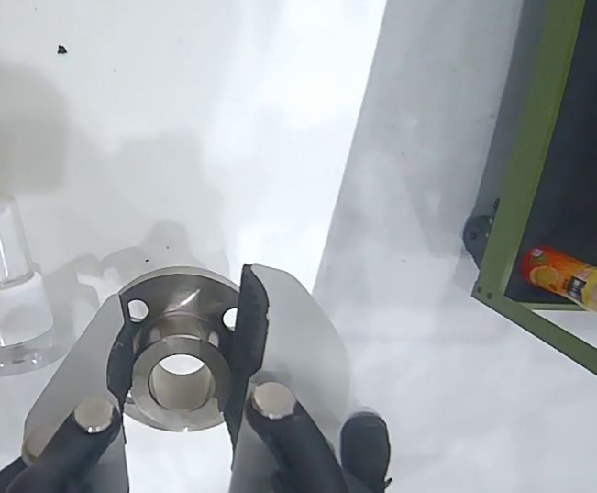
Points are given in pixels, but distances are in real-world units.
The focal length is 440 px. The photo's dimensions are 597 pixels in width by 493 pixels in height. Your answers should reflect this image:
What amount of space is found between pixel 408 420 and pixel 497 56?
0.717 meters

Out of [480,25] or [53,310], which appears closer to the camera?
[53,310]

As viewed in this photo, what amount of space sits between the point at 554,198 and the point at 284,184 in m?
0.732

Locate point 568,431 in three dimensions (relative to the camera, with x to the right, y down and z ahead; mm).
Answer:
(633, 438, 1128)

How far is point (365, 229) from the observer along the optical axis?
85.8 centimetres

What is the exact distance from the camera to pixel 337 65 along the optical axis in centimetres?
15.6

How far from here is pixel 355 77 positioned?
0.519 ft

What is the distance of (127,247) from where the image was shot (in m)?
0.155

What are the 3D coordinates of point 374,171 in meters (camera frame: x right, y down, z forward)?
(0.121, -0.126, 0.832)

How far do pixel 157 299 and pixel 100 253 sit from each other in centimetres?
5.3

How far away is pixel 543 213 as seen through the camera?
0.780m

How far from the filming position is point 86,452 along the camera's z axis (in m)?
0.069

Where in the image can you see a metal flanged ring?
(179, 381)

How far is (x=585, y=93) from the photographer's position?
2.449ft

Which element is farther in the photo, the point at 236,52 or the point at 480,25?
the point at 480,25

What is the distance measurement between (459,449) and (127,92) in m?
1.141

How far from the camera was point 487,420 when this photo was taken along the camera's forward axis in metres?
1.058

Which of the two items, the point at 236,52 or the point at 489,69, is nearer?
the point at 236,52
